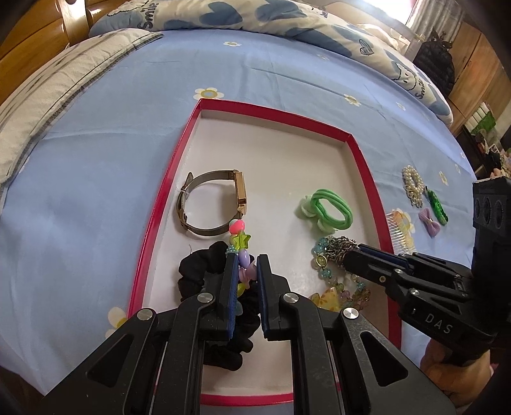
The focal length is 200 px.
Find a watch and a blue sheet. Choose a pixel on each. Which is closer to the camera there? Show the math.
Watch: at (219, 175), depth ≈ 17.3 cm
Blue sheet: at (77, 209), depth ≈ 14.2 cm
Compare the depths: 14.2 < 17.3
Closer to the camera: blue sheet
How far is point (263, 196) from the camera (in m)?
0.19
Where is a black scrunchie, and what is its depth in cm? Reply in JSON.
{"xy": [210, 260], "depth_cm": 12.6}
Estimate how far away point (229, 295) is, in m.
0.08
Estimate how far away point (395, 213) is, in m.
0.20
